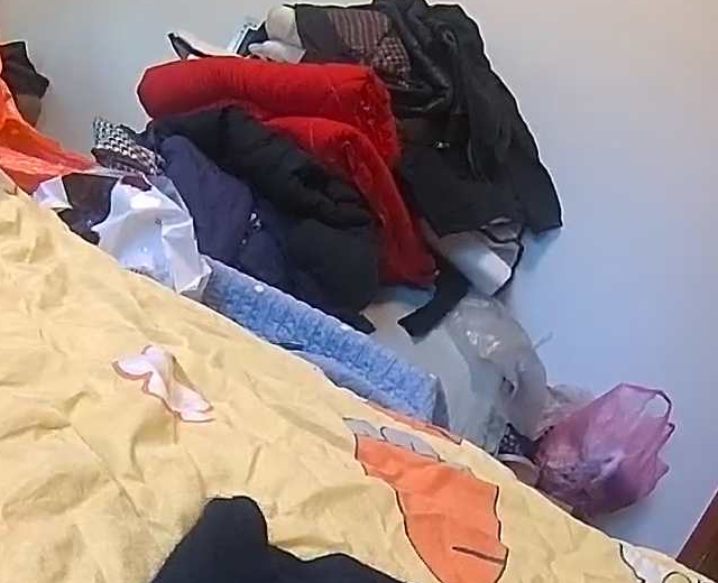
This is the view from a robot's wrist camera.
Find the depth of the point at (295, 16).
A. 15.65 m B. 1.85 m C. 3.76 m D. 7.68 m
B

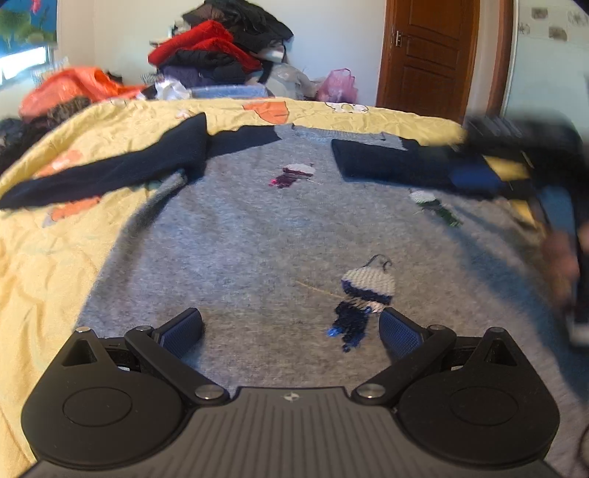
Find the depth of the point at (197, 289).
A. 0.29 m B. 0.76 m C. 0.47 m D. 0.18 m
D

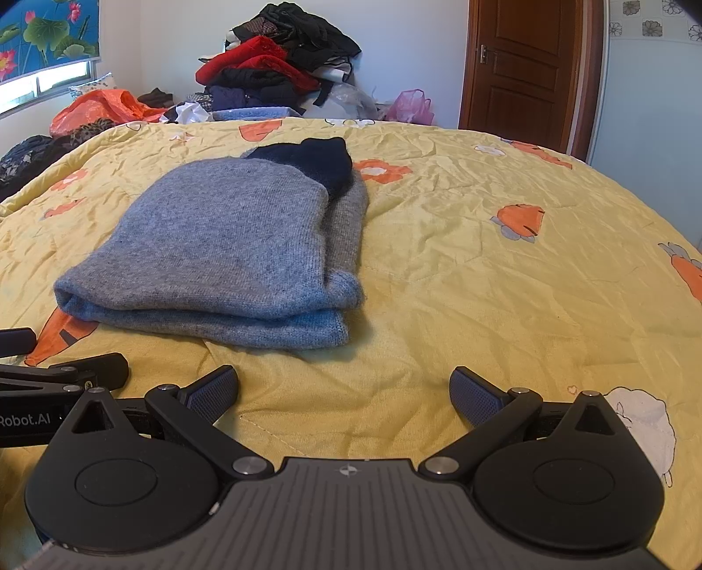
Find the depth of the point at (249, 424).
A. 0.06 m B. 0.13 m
B

